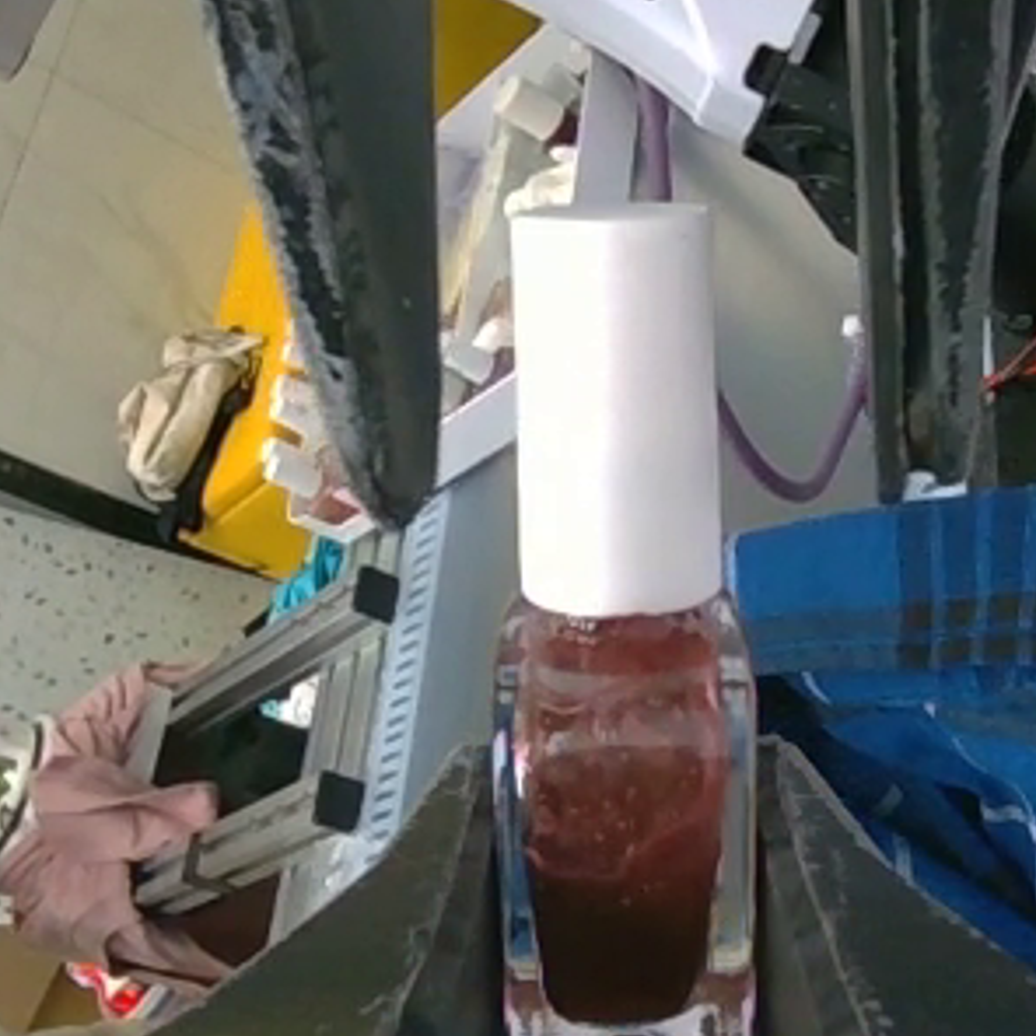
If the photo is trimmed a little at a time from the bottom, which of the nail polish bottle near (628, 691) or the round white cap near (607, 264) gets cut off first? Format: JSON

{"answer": "the nail polish bottle"}

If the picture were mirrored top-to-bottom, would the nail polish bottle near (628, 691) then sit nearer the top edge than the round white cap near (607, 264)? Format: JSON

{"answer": "yes"}

